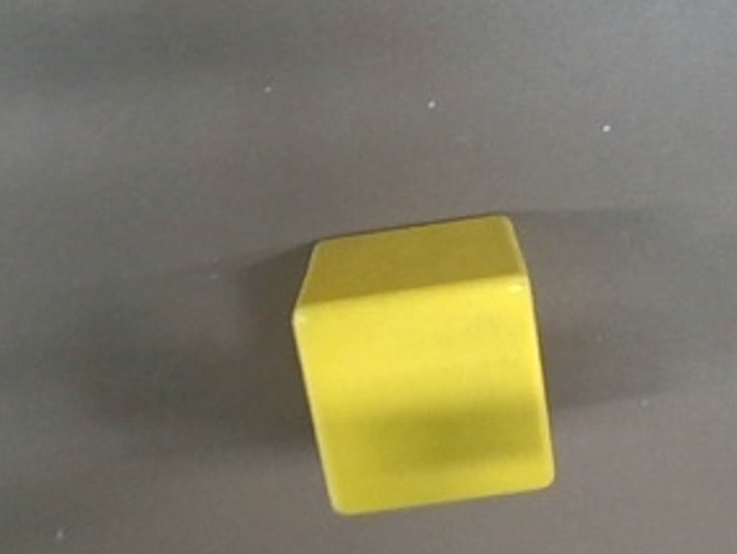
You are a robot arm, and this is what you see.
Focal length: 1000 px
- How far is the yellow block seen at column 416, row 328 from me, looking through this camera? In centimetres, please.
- 21 centimetres
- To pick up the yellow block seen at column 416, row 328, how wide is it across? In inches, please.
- 2 inches
